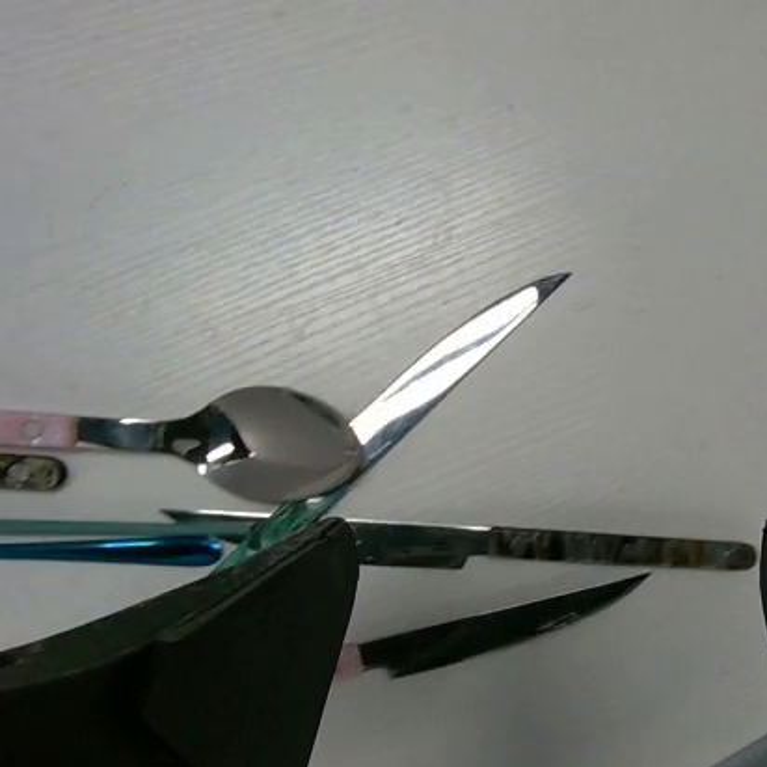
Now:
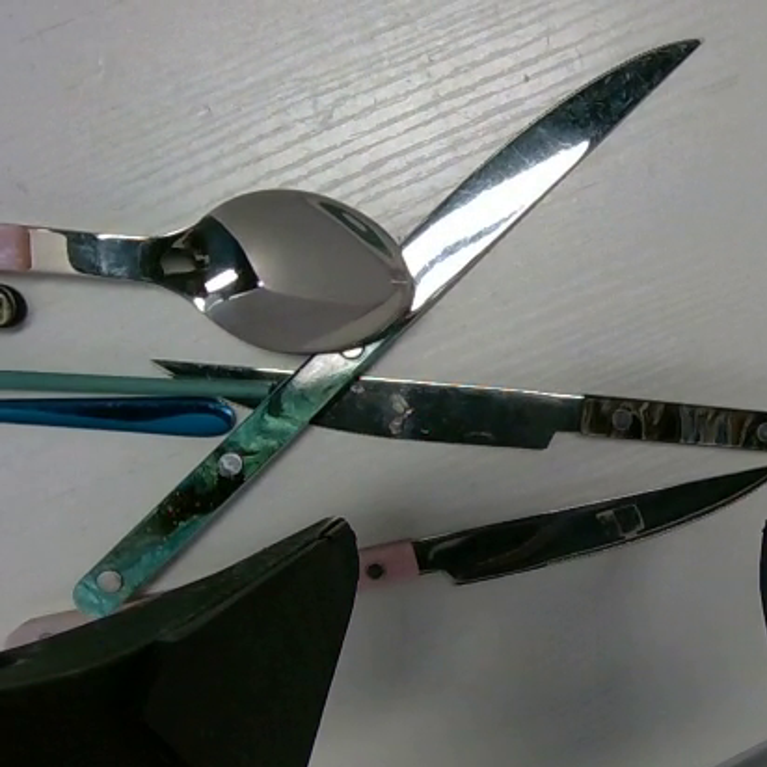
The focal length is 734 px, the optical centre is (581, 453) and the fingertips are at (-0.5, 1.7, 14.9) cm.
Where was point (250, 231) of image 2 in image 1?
[241, 416]
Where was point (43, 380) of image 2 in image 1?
[77, 527]
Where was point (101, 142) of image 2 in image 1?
[134, 354]
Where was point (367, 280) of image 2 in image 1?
[327, 449]
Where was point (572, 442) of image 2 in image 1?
[482, 563]
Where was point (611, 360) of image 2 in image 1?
[510, 500]
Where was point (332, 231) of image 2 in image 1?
[301, 415]
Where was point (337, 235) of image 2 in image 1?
[305, 417]
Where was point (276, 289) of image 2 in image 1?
[259, 457]
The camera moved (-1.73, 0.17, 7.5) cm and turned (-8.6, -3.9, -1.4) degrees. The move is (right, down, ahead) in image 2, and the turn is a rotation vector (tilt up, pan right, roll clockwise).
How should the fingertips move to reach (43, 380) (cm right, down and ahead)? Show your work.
In image 1: (77, 527)
Lens distortion: small
Without the rotation = (77, 527) rotated by (8.6, 3.9, 1.4) degrees = (148, 405)
Shift in x = 148 − 43 = 105 px
Pixels from centre = 148 − 581 = -433 px
Depth = (focal length × move right − pixels from centre × move ahead) / shift = (734 × (-1.73) − (-433) × 7.5) / 105 = (-1269.82 − (-3247.5)) / 105 = 1977.68 / 105 = 18.8 cm
Right of the camera ≈ -14.0 cm
Down from the camera ≈ -1.9 cm
From the fingertips = (right, down, depth) − fingertips = (-14.0, -1.9, 18.8) − (-0.5, 1.7, 14.9) = (-13.5, -3.6, 3.9) cm
Would closing now pinch that exact spot? no
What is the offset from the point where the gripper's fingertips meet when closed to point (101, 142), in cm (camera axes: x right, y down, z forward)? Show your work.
In image 1: (134, 354)
Lens distortion: small
Without the rotation = (134, 354) rotated by (8.6, 3.9, 1.4) degrees = (191, 234)
Shift in y = 234 − 142 = 92 px
Pixels from centre = 234 − 453 = -219 px
Depth = (focal length × move down − pixels from centre × move ahead) / shift = (734 × 0.17 − (-219) × 7.5) / 92 = (124.78 − (-1642.5)) / 92 = 1767.28 / 92 = 19.2 cm
Right of the camera ≈ -12.8 cm
Down from the camera ≈ -8.2 cm
From the fingertips = (right, down, depth) − fingertips = (-12.8, -8.2, 19.2) − (-0.5, 1.7, 14.9) = (-12.3, -9.9, 4.3) cm
Would closing now pinch that exact spot? no
